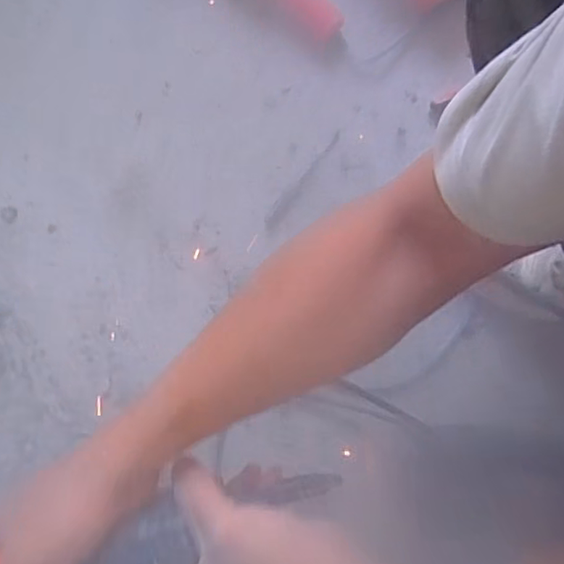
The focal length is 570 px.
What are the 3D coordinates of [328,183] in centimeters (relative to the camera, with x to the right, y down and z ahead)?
(5.1, -12.2, 65.0)

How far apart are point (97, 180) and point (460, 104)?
461 mm

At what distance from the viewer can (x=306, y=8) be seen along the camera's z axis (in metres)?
0.643

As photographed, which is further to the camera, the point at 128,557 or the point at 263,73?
the point at 263,73

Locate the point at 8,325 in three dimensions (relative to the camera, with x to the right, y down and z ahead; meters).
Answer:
(-0.297, 0.039, 0.612)

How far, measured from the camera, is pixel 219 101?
2.093 feet

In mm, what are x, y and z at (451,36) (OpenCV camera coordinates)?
(203, -302, 660)

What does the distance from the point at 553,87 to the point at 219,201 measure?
0.442 metres

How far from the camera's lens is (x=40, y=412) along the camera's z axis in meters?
0.609

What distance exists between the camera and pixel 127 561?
1.275 feet

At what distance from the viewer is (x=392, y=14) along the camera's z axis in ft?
2.147

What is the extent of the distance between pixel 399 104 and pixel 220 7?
0.805 feet

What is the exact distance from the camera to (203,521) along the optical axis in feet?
1.216

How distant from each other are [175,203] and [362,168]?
219 mm

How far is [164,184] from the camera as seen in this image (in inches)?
24.93

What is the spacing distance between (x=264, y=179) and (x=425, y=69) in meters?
0.236

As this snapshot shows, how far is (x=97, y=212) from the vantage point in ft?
2.059

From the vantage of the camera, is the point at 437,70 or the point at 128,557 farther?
the point at 437,70

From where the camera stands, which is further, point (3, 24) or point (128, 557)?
point (3, 24)

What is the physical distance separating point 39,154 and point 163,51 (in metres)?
0.191

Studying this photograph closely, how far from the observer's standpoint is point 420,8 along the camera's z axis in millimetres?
656
